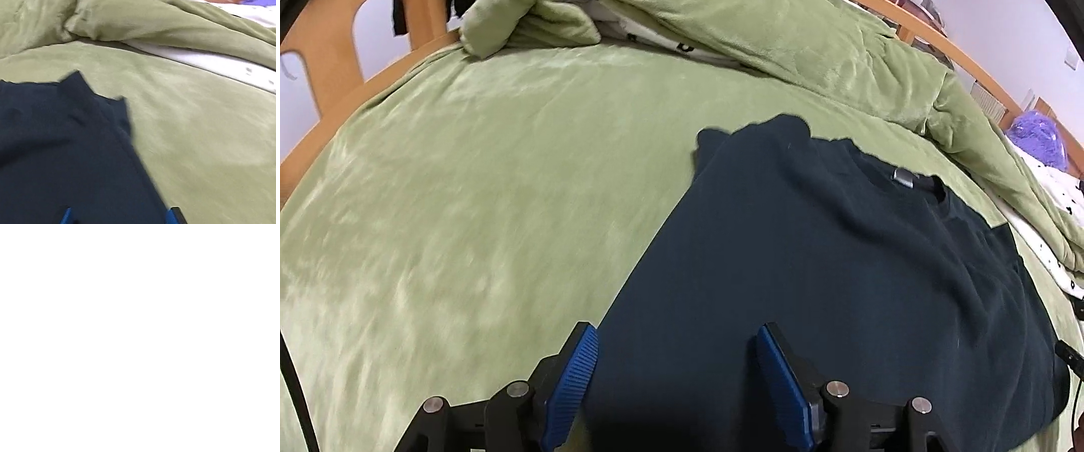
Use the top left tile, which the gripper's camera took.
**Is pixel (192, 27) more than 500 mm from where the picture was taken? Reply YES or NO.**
NO

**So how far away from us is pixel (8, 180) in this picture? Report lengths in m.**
I'd estimate 0.144 m.

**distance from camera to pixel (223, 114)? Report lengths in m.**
Estimated at 0.273 m.

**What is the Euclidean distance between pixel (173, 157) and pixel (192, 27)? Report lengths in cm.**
Roughly 27.6 cm in a straight line.

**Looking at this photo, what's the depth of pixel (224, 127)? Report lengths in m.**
Maybe 0.251 m.

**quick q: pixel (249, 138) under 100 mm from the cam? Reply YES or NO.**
NO

